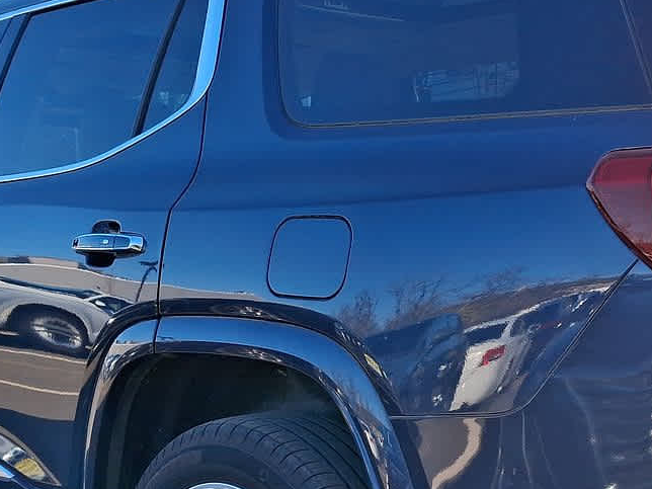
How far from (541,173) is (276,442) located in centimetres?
77

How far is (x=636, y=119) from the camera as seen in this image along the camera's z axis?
2079mm

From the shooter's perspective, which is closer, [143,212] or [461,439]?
[461,439]

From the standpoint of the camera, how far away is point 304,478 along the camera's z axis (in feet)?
7.73

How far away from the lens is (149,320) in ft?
8.96

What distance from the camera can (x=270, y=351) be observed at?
245 cm

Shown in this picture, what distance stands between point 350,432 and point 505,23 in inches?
32.9

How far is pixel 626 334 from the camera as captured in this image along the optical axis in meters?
1.96

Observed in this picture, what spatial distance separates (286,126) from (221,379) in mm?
610

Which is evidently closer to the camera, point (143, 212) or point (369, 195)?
point (369, 195)

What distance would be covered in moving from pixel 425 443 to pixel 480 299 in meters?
0.27

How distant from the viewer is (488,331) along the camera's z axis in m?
2.08

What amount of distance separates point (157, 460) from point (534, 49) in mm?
1211

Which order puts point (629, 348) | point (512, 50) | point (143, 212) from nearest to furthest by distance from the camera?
point (629, 348), point (512, 50), point (143, 212)

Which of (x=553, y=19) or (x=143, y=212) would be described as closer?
(x=553, y=19)

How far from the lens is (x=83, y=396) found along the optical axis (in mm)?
2928

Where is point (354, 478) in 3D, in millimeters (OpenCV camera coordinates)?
(56, 450, 2356)

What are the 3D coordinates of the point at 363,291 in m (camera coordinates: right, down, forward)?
(0.07, 0.09, 2.26)

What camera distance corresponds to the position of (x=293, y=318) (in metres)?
2.39

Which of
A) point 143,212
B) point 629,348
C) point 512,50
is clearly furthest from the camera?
point 143,212

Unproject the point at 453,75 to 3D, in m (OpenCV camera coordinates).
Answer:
(0.25, -0.33, 2.42)

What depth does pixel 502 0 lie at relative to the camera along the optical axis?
7.82 feet

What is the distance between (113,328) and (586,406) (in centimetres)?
123
